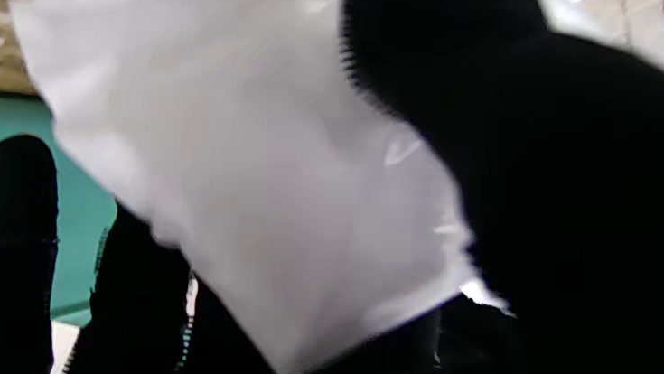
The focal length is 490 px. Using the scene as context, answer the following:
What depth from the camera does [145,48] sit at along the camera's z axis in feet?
0.295

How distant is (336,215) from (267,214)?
0.013 metres

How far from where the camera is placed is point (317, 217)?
9.8cm

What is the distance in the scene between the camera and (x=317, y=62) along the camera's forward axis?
9.5 centimetres

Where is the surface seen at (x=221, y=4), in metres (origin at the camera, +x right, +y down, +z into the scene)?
(-0.020, -0.034, 0.087)

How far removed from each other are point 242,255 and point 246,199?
0.036 ft

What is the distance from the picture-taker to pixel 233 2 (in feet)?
0.288

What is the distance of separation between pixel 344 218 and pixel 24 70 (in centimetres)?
13.7

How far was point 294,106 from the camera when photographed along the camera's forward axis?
9.7 centimetres

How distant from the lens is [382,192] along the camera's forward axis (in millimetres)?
101

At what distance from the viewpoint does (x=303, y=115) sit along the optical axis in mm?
97

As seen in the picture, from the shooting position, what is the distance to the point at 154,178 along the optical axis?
0.316ft

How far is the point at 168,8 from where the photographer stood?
0.282 feet

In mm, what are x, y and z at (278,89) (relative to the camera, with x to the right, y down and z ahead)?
(-10, -19, 96)

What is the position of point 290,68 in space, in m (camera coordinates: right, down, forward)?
(-0.008, -0.023, 0.095)
